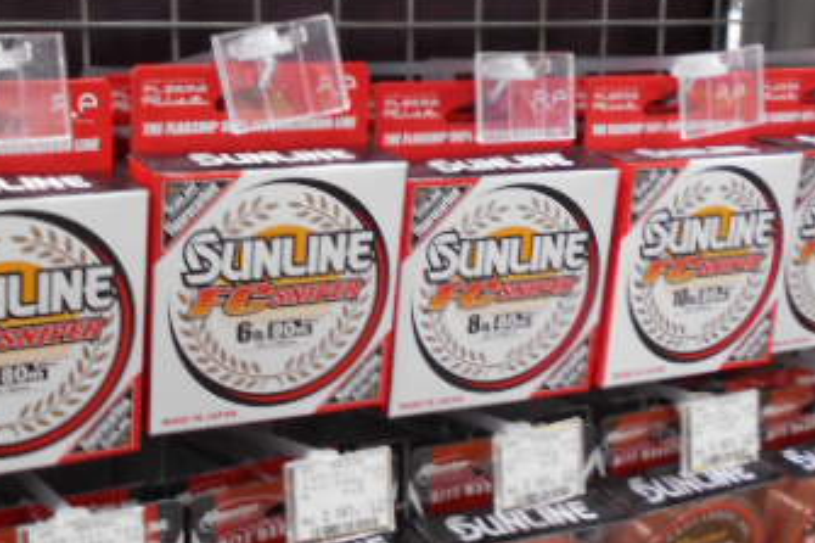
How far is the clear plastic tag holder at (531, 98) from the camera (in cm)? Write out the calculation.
Opposite edges: (474, 98), (576, 98)
Physical size ≈ 4.0 cm
Size in the image = 576 - 474 = 102 px
Focal length ≈ 1170 px
Distance from the camera = focal length × physical size / size in the image = 1170 × 4.0 / 102 = 45.9 cm
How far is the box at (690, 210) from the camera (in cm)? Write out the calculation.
Opposite edges: (665, 71), (665, 381)
Physical size ≈ 13.7 cm
Size in the image = 381 - 71 = 310 px
Distance from the camera = focal length × physical size / size in the image = 1170 × 13.7 / 310 = 51.7 cm
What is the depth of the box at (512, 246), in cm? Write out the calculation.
Opposite edges: (470, 77), (470, 409)
Physical size ≈ 13.5 cm
Size in the image = 409 - 77 = 332 px
Distance from the camera = focal length × physical size / size in the image = 1170 × 13.5 / 332 = 47.6 cm
